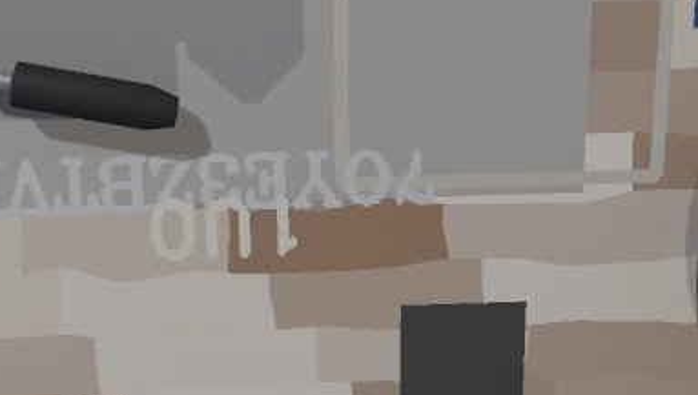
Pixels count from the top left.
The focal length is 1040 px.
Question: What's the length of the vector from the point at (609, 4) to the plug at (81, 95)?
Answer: My estimate is 13.4 centimetres.

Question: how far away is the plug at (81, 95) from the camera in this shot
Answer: The depth is 24.8 centimetres.

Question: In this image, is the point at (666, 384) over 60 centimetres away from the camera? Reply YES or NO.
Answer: NO

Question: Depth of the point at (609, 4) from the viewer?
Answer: It's about 26.8 centimetres away.

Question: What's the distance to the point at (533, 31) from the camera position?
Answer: Somewhere near 26.7 centimetres.

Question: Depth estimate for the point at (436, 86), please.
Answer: Somewhere near 26.8 centimetres.

